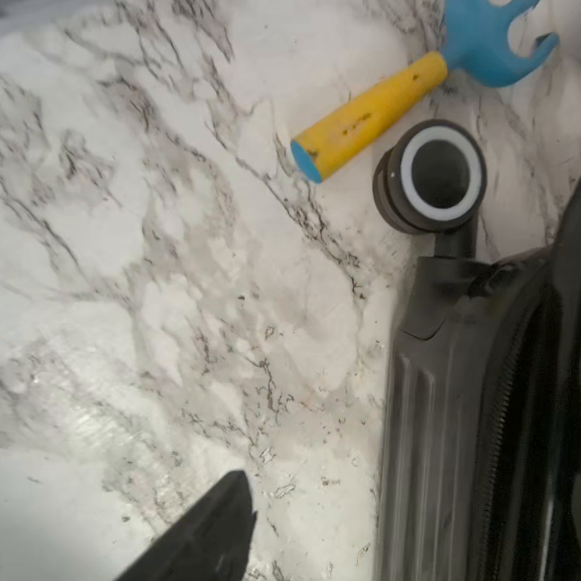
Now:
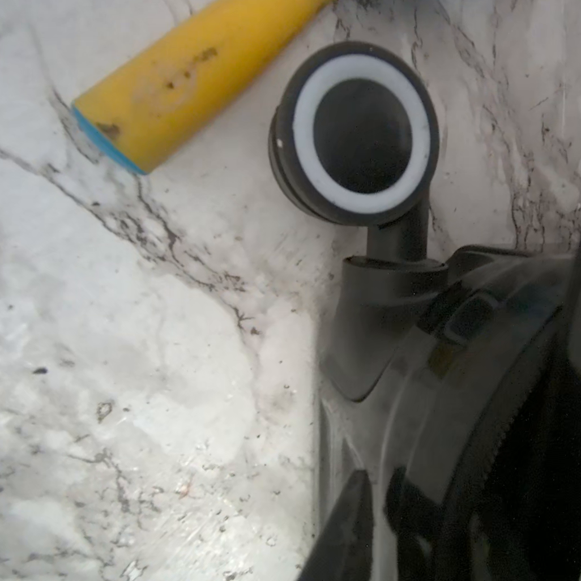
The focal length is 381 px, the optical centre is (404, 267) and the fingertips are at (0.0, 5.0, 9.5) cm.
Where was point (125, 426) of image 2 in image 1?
[279, 346]
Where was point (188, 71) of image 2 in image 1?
[355, 125]
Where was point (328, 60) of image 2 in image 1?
[422, 129]
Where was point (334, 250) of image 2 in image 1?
[416, 249]
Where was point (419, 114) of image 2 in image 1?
[475, 162]
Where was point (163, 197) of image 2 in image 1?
[321, 200]
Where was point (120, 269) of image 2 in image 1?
[292, 241]
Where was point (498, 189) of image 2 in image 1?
[535, 219]
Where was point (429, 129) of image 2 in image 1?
[481, 172]
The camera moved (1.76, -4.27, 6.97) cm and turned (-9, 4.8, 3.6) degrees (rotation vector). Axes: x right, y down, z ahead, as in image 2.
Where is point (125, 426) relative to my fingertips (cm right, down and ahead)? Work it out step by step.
Match in image 1: (279, 346)
Lens distortion: small
Without the rotation = (279, 346) rotated by (9, -4.8, -3.6) degrees = (249, 295)
Parallax in y = 295 - 426 = -131 px
Pixels from centre = 295 - 267 = 28 px
Depth = (focal length * move down - pixels from centre * move ahead) / parallax = (381 * (-4.27) - 28 * 6.97) / (-131) = (-1626.87 - 195.16) / (-131) = -1822.03 / (-131) = 13.9 cm
Right of the camera ~ -10.2 cm
Down from the camera ~ 5.5 cm
Offset = (right, down, depth) - fingertips = (-10.2, 5.5, 13.9) - (0.0, 5.0, 9.5) = (-10.2, 0.5, 4.4) cm
Between the fingers? no
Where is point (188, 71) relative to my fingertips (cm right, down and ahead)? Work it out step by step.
Match in image 1: (355, 125)
Lens distortion: small
Without the rotation = (355, 125) rotated by (9, -4.8, -3.6) degrees = (305, 54)
Parallax in x = 305 - 188 = 117 px
Pixels from centre = 305 - 404 = -99 px
Depth = (focal length * move right - pixels from centre * move ahead) / parallax = (381 * 1.76 - (-99) * 6.97) / 117 = (670.56 - (-690.03)) / 117 = 1360.59 / 117 = 11.6 cm
Right of the camera ~ -6.6 cm
Down from the camera ~ -5.6 cm
Offset = (right, down, depth) - fingertips = (-6.6, -5.6, 11.6) - (0.0, 5.0, 9.5) = (-6.6, -10.6, 2.1) cm
Between the fingers? no
